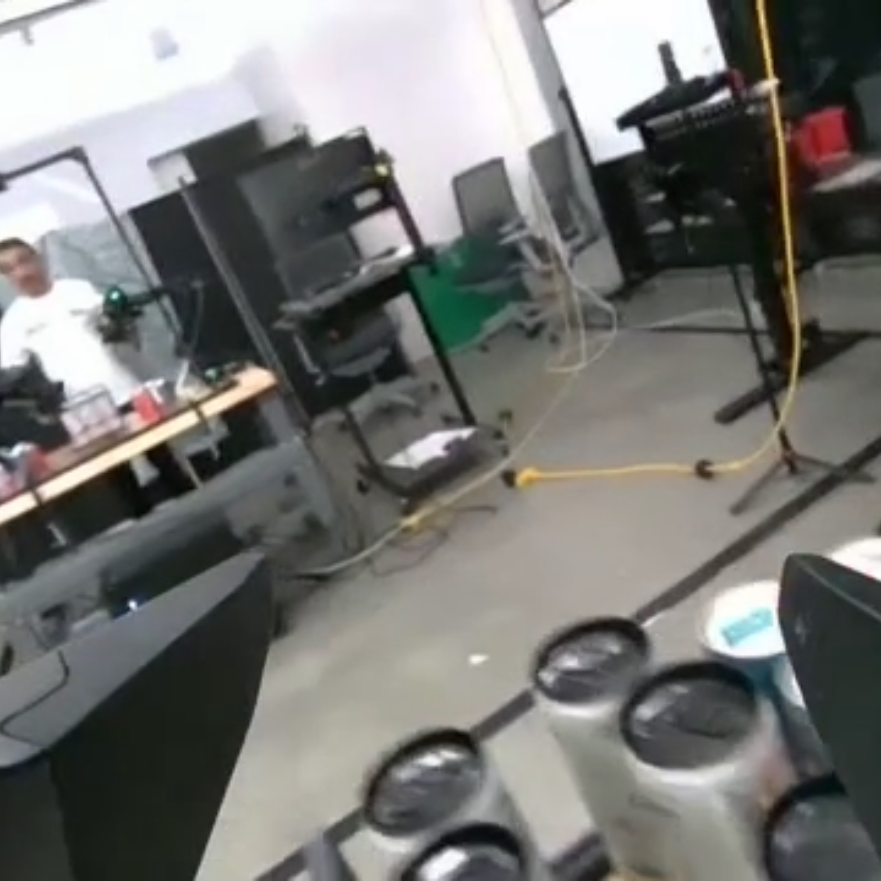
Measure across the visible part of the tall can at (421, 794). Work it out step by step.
True size ≈ 6.1 cm
Opposite edges: (362, 790), (513, 801)
Size in pixels = √((513 − 362)² + (801 − 790)²) = 151 px
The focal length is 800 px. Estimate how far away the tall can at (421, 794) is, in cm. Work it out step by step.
Distance from the camera = focal length × true size ÷ size in pixels = 800 × 6.1 ÷ 151 = 32.3 cm
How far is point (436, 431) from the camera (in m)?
3.67
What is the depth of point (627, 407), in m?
3.43
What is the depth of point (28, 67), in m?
3.73
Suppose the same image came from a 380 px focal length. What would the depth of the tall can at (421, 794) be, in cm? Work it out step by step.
Distance from the camera = focal length × true size ÷ size in pixels = 380 × 6.1 ÷ 151 = 15.4 cm
